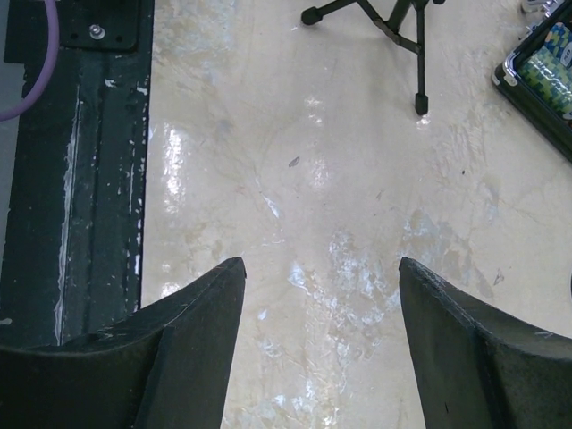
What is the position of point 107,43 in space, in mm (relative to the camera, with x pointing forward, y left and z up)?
(394, 172, 166)

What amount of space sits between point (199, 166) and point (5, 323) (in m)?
0.21

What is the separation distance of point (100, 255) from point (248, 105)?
19.7cm

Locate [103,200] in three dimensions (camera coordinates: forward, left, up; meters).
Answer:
(0.372, 0.166, 0.013)

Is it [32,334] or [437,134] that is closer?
[32,334]

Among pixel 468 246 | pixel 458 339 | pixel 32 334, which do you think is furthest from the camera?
pixel 468 246

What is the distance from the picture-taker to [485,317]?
0.273ft

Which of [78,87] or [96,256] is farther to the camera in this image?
[78,87]

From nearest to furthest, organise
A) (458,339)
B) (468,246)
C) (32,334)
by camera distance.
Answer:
(458,339), (32,334), (468,246)

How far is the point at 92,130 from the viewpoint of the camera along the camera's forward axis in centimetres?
38.3

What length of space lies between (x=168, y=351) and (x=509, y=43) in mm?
495

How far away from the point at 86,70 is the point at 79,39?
0.100 ft

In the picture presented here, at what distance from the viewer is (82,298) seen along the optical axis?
35.5cm

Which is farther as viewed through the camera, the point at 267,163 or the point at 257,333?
the point at 267,163

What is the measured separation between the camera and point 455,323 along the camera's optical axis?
8.7 cm

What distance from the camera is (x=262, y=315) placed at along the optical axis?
362 millimetres

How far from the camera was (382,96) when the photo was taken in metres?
0.40

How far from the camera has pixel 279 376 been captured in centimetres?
35.3

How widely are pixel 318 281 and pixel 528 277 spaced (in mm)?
219

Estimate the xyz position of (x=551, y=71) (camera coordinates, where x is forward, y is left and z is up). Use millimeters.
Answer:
(366, -269, 145)

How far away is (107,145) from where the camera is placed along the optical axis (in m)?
0.38

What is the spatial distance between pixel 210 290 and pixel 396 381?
0.30 m

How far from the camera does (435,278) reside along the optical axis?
11.4 centimetres
